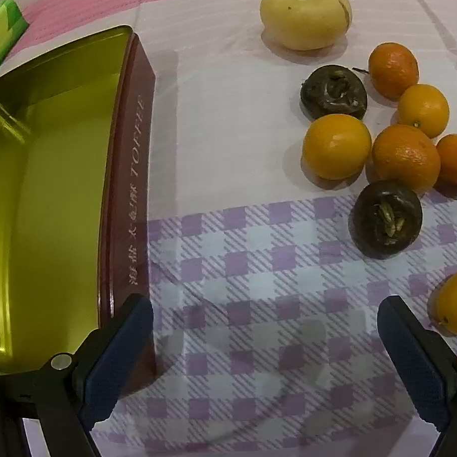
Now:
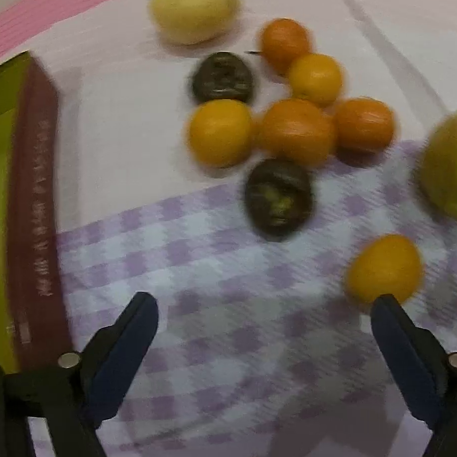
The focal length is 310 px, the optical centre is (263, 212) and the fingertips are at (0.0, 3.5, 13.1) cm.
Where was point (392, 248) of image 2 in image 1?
out of view
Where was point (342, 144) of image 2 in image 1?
[441, 175]
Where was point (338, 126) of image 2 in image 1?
[441, 157]
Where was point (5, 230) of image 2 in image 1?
[105, 210]
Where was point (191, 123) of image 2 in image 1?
[308, 132]
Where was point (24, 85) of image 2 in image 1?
[126, 61]
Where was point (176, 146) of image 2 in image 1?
[284, 151]
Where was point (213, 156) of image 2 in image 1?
[330, 168]
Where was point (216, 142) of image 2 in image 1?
[337, 156]
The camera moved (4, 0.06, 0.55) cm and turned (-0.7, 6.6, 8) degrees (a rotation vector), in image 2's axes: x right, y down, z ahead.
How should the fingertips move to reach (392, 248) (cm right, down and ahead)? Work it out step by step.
Match in image 1: out of view, so can't triangulate
Estimated depth ≈ 13.6 cm
Right of the camera ≈ 6.1 cm
Down from the camera ≈ 1.7 cm
From the fingertips = (right, down, depth) - fingertips = (6.1, 1.7, 13.6) - (0.0, 3.5, 13.1) = (6.1, -1.8, 0.5) cm
Between the fingers? no
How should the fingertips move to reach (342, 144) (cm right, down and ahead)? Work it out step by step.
Match in image 1: (441, 175)
Lens distortion: too large to triangulate
Estimated depth ≈ 17.0 cm
Right of the camera ≈ 4.5 cm
Down from the camera ≈ -3.8 cm
From the fingertips = (right, down, depth) - fingertips = (4.5, -3.8, 17.0) - (0.0, 3.5, 13.1) = (4.5, -7.3, 3.9) cm
Between the fingers? no
